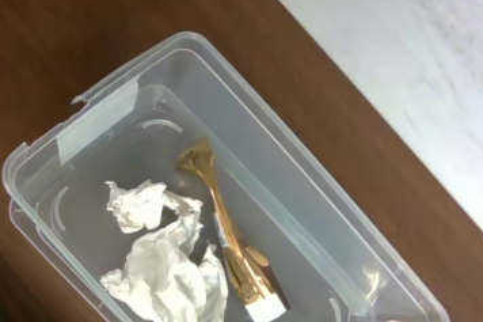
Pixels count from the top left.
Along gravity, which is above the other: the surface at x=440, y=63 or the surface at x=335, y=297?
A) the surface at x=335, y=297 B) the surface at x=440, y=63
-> B)
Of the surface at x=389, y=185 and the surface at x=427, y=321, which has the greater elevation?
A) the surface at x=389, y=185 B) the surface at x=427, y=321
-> B)
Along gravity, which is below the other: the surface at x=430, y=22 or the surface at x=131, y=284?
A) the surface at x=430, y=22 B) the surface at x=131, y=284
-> B)
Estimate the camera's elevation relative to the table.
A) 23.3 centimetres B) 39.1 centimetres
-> B)
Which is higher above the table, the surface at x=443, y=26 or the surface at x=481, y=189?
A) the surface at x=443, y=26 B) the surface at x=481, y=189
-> A)
